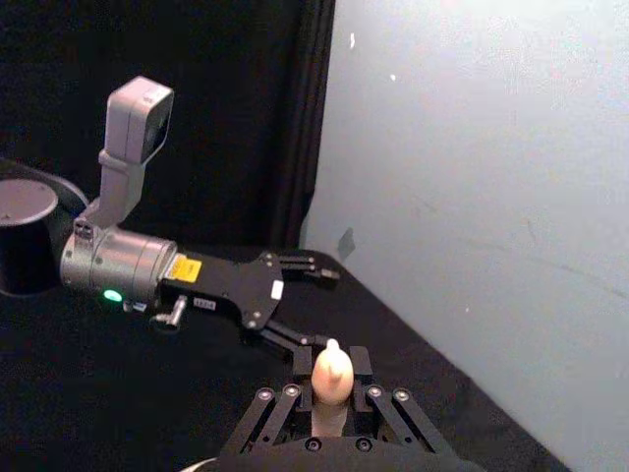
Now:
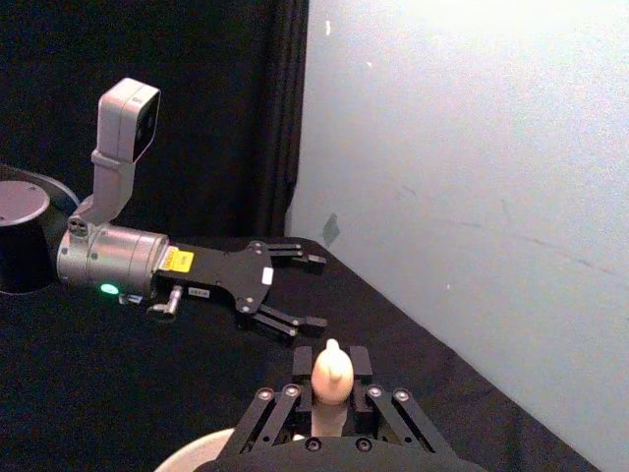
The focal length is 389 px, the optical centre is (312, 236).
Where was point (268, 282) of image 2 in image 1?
[278, 297]
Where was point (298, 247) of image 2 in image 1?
[311, 260]
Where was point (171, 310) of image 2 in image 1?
[174, 321]
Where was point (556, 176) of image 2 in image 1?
[590, 198]
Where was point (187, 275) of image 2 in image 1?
[193, 285]
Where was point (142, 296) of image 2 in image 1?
[147, 304]
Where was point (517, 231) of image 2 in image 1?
[544, 255]
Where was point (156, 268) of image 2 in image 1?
[162, 277]
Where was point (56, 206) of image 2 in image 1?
[64, 208]
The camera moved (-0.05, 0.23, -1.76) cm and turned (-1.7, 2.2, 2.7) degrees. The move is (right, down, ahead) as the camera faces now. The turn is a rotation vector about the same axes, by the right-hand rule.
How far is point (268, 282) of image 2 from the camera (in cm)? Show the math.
Match in image 1: (278, 297)
Lens distortion: small
Corrected for the turn = (278, 297) rotated by (1.7, -2.2, -2.7) degrees = (266, 287)
Shift in y = 287 - 282 = 5 px, too small to triangulate
Estimated depth ≈ 33.6 cm
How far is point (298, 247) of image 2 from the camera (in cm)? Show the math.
Match in image 1: (311, 260)
Lens distortion: small
Corrected for the turn = (311, 260) rotated by (1.7, -2.2, -2.7) degrees = (297, 249)
Shift in y = 249 - 247 = 2 px, too small to triangulate
Estimated depth ≈ 39.0 cm
